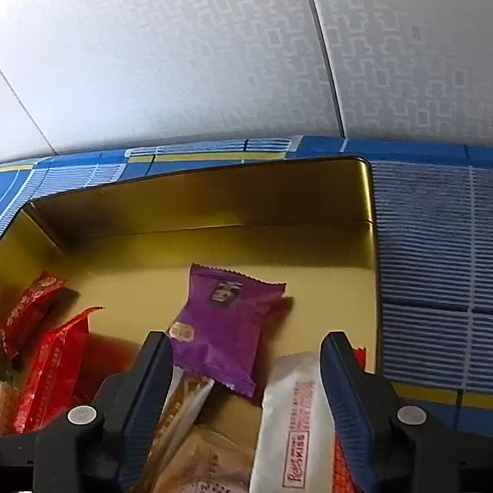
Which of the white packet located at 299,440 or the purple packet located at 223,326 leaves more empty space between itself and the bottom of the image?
the purple packet

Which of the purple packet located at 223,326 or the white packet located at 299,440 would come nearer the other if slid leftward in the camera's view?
the white packet

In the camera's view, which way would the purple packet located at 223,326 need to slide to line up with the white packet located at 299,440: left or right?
right

